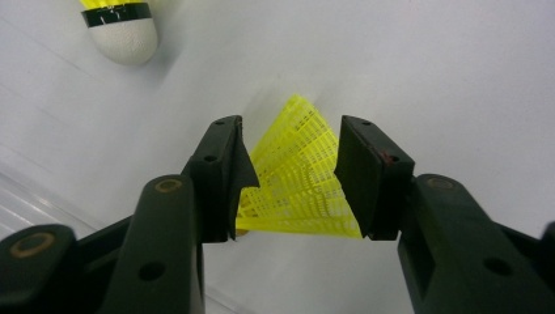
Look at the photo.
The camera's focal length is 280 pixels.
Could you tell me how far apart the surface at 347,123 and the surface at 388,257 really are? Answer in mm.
Just about 101 millimeters.
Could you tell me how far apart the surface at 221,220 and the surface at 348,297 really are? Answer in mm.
Just about 129 millimeters.
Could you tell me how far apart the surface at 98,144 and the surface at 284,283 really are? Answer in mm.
Just about 131 millimeters.
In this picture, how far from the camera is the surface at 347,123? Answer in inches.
Approximately 4.1 inches.
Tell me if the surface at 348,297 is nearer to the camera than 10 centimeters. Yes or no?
no
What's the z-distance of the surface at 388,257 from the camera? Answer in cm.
About 16.5 centimeters.
